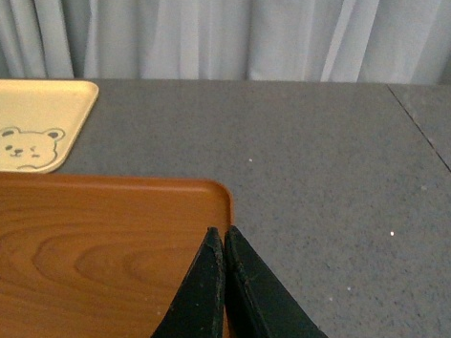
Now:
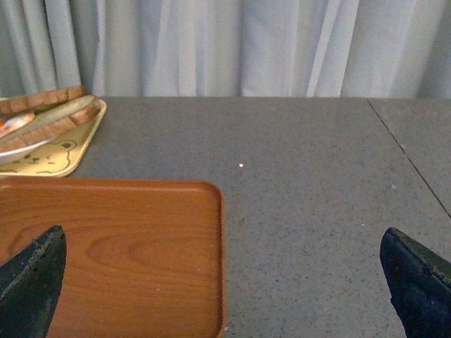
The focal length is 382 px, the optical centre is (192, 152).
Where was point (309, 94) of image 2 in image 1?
[323, 78]
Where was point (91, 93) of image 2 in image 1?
[82, 73]
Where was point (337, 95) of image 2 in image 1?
[354, 79]
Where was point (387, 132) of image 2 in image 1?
[411, 123]
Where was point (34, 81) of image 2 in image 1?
[20, 61]
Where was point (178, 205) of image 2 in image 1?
[180, 208]
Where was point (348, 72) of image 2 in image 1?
[368, 54]
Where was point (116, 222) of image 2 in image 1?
[109, 228]
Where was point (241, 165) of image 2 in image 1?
[250, 160]
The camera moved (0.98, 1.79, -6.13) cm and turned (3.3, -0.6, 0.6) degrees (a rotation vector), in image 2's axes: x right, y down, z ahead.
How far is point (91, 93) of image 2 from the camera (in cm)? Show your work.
In image 1: (82, 73)
Lens distortion: small
Without the rotation = (82, 73) rotated by (-3.3, 0.6, -0.6) degrees = (87, 97)
Parallax in x = 87 − 91 = -4 px, too small to triangulate
Estimated depth ≈ 73.2 cm
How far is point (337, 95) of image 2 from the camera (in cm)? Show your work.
In image 1: (354, 79)
Lens distortion: small
Without the rotation = (354, 79) rotated by (-3.3, 0.6, -0.6) degrees = (357, 100)
Parallax in x = 357 − 337 = 20 px
Pixels from centre = 357 − 192 = 165 px
Depth = (focal length × move right − pixels from centre × move ahead) / parallax = (382 × 0.98 − 165 × (-6.13)) / 20 = (374.36 − (-1011.45)) / 20 = 1385.81 / 20 = 69.3 cm
